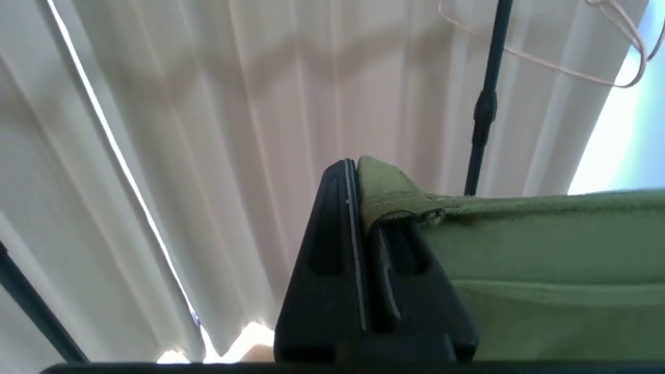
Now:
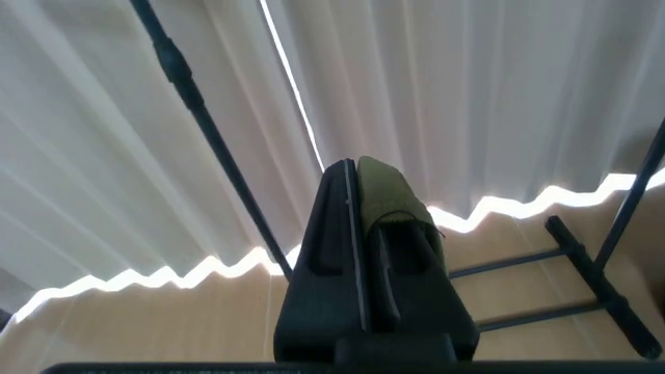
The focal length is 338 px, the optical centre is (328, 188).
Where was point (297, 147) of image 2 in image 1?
[151, 271]
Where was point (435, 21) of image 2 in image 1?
[286, 156]
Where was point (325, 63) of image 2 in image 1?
[181, 191]
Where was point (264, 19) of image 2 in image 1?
[110, 151]
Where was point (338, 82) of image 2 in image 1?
[195, 207]
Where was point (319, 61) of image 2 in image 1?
[174, 189]
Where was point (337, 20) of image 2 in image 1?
[192, 153]
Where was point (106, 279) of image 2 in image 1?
out of view
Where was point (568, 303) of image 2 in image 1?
out of view
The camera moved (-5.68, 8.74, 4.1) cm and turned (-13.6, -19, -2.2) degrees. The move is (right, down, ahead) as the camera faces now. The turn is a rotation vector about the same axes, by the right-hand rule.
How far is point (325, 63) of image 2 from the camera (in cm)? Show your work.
In image 1: (181, 191)
Lens distortion: small
With the camera's turn undone = (181, 191) rotated by (13.6, 19, 2.2) degrees = (301, 108)
Shift in y = 108 - 63 = 45 px
Pixels from centre = 108 - 188 = -80 px
Depth = (focal length * move down - pixels from centre * move ahead) / shift = (338 * 8.74 - (-80) * 4.1) / 45 = (2954.12 - (-328)) / 45 = 3282.12 / 45 = 72.9 cm
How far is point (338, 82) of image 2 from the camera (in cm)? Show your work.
In image 1: (195, 207)
Lens distortion: small
With the camera's turn undone = (195, 207) rotated by (13.6, 19, 2.2) degrees = (314, 124)
Shift in y = 124 - 82 = 42 px
Pixels from centre = 124 - 188 = -64 px
Depth = (focal length * move down - pixels from centre * move ahead) / shift = (338 * 8.74 - (-64) * 4.1) / 42 = (2954.12 - (-262.4)) / 42 = 3216.52 / 42 = 76.6 cm
